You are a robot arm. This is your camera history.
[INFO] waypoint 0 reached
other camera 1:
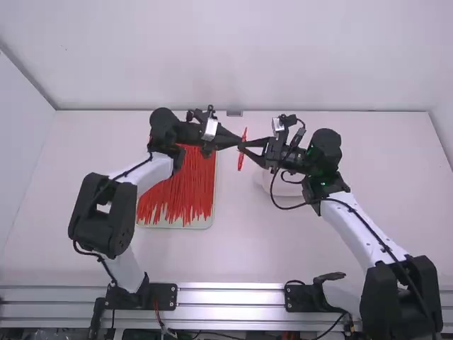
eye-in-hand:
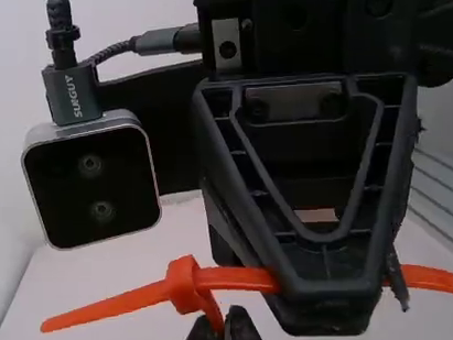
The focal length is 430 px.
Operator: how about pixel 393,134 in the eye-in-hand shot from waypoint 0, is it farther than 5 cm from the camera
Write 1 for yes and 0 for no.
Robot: 1
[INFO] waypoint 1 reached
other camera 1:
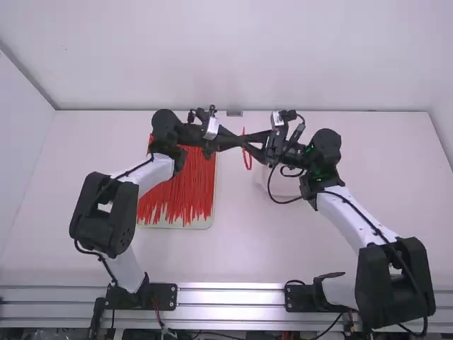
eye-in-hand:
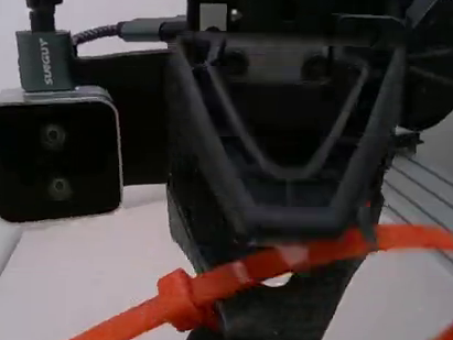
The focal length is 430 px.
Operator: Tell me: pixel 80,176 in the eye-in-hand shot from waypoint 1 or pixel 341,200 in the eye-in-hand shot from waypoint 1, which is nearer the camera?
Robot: pixel 341,200 in the eye-in-hand shot from waypoint 1
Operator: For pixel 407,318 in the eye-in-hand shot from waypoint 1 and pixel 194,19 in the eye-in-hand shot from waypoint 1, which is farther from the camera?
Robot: pixel 407,318 in the eye-in-hand shot from waypoint 1
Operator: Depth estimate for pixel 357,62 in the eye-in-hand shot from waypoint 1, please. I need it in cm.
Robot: 11.2
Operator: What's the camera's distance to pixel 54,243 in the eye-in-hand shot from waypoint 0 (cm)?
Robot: 14.8
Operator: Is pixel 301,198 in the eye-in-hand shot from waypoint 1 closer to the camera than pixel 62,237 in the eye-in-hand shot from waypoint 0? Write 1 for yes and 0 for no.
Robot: 1
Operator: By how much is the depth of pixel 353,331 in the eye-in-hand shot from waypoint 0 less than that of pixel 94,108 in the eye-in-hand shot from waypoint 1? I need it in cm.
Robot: 5.5
